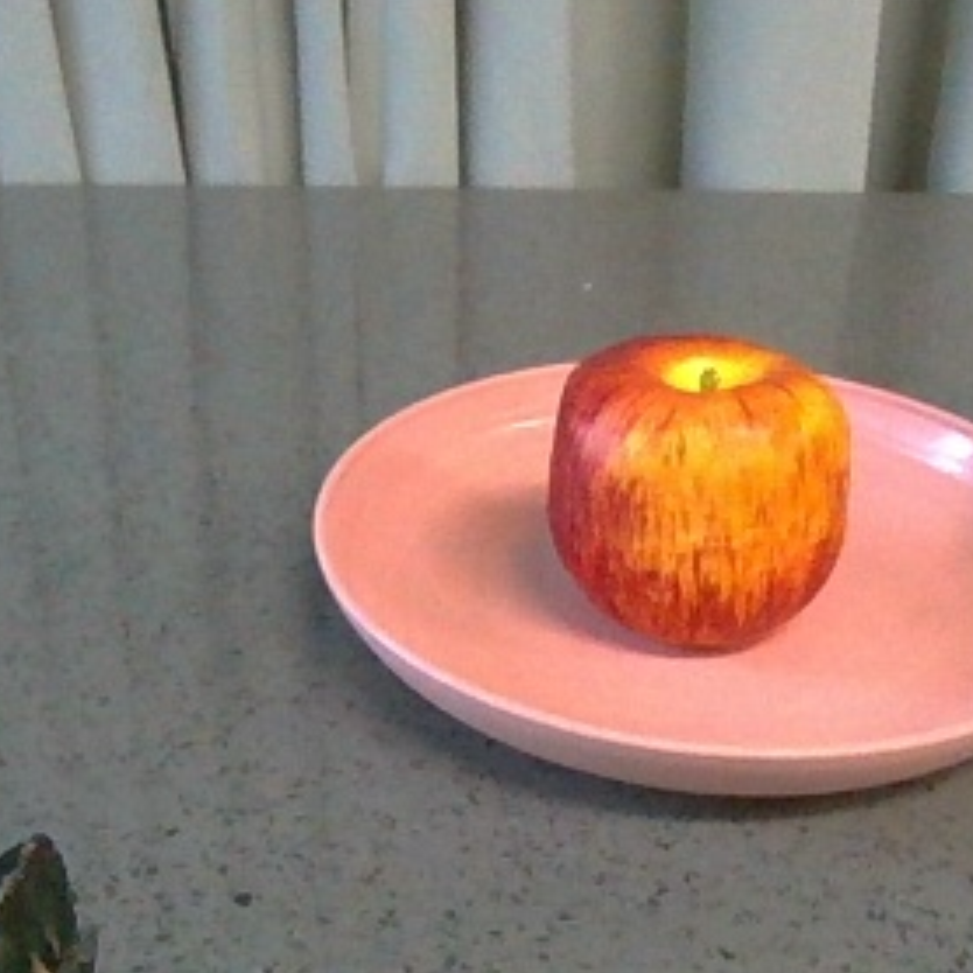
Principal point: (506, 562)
Q1. Estimate where the apple is relative to the camera in 3D, returning x, y, z in inches with axes x right, y up, z backward.
A1. [1.6, 0.7, -11.7]

